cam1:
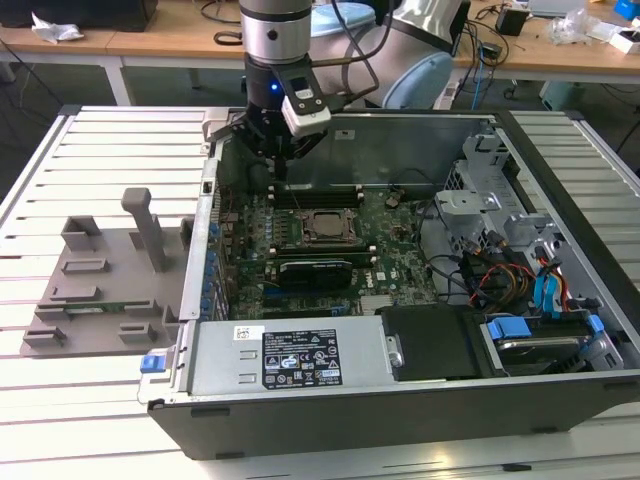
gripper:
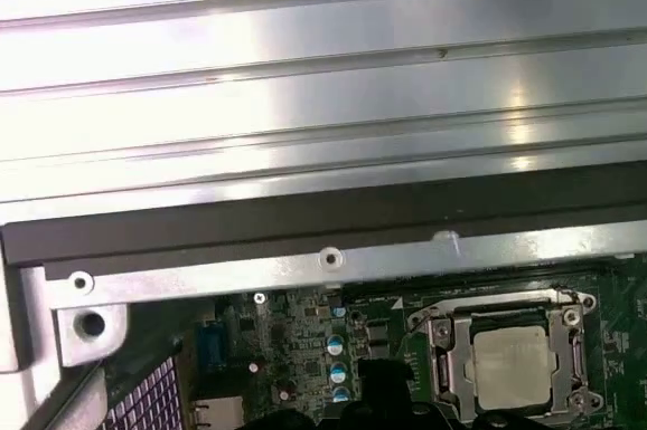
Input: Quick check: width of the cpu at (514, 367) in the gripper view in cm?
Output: 4.5 cm
